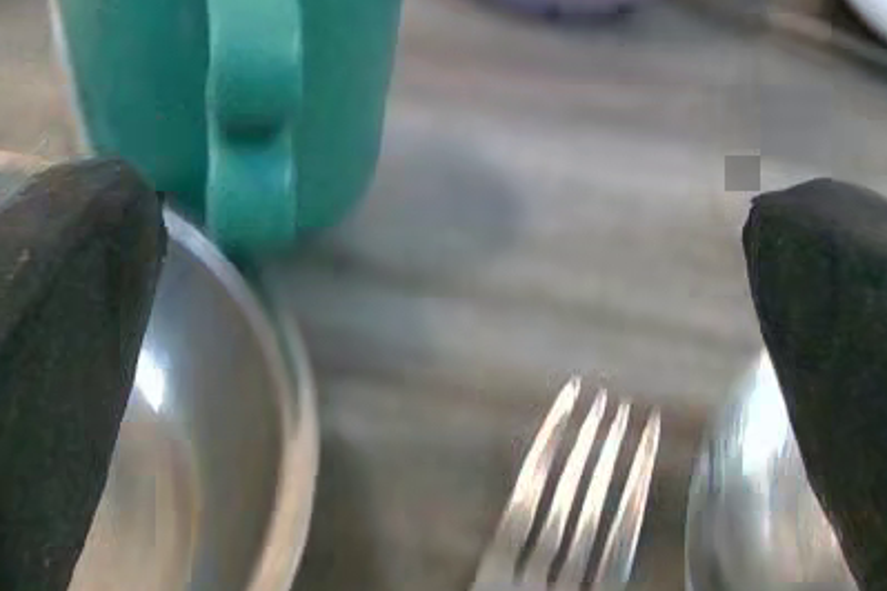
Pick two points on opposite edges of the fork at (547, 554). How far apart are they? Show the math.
True size ≈ 2.3 cm
Endpoints: (490, 541), (629, 573)
Size in pixels = √((629 − 490)² + (573 − 541)²) = 143 px
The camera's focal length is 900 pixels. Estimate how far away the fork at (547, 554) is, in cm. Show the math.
Distance from the camera = focal length × true size / size in pixels = 900 × 2.3 / 143 = 14.5 cm
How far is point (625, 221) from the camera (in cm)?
24.6
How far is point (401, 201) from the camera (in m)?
0.242
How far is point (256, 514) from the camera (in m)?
0.134
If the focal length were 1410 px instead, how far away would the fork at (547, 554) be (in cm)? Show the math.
Distance from the camera = focal length × true size / size in pixels = 1410 × 2.3 / 143 = 22.7 cm
